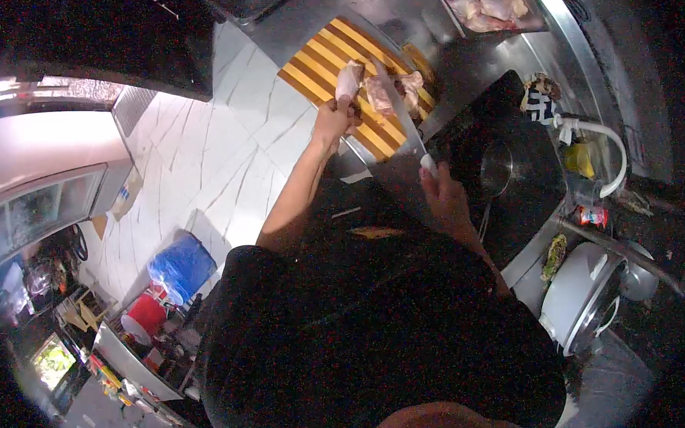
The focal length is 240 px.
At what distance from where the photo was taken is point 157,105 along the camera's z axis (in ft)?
3.593

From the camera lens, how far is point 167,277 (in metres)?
1.061

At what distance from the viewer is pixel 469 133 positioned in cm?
45.6

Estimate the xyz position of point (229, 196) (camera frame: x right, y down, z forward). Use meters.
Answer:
(-0.687, -0.101, 1.315)

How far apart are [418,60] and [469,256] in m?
0.457

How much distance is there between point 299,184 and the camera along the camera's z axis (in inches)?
13.92

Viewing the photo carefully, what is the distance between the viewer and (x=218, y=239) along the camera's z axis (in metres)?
1.436

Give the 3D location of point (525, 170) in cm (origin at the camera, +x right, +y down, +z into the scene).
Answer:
(50.1, -11.5, 49.6)

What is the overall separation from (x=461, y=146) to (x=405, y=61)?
0.222 m

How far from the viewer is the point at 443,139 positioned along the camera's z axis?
45.6 cm

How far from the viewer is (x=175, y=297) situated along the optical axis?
3.674ft

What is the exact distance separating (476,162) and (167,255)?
1553 millimetres

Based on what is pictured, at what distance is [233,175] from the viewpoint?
1284mm

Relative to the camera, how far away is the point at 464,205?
1.544 feet

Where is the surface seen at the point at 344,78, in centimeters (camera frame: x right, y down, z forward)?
(0.4, -24.9, 38.3)

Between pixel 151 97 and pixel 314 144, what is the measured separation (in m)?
1.640

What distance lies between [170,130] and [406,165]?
1.474 metres
